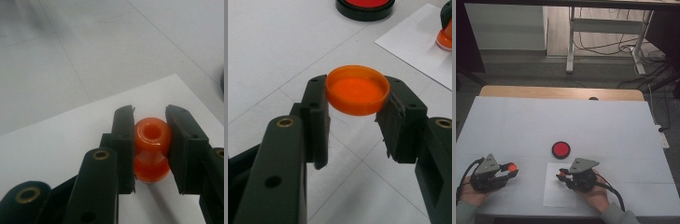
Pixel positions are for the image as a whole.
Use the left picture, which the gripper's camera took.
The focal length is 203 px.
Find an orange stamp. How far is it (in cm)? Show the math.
Position in the image: (151, 150)
Edge pixels: (153, 118), (153, 181)
Size in pixels = 181 − 118 = 63 px
Physical size ≈ 3.0 cm
Distance from the camera = focal length × physical size / size in pixels = 203 × 3.0 / 63 = 9.7 cm
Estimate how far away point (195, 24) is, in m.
0.204
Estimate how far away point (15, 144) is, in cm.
12.4
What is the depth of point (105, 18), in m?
0.213
